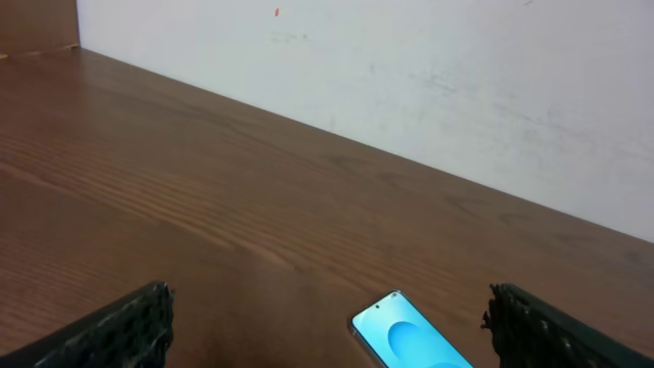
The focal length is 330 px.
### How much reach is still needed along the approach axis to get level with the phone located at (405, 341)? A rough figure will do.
12 centimeters

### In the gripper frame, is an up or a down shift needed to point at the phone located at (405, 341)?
Down

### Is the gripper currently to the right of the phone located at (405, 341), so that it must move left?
No

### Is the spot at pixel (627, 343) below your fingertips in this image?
Yes

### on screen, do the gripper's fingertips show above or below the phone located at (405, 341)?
Above

